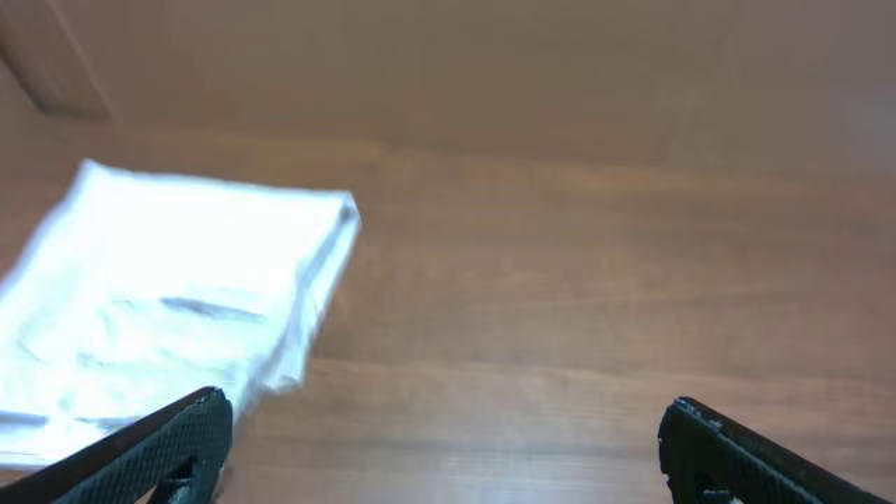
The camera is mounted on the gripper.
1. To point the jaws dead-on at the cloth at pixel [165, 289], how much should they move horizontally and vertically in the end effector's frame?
You'd move 24.8 cm left and 12.9 cm down.
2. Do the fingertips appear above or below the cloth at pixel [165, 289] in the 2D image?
The fingertips appear below the cloth at pixel [165, 289] in the 2D image.
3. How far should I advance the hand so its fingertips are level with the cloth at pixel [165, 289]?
26.9 cm in the pointing direction.
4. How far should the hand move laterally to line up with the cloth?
24.8 cm left to line up with the cloth.
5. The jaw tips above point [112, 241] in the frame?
No.
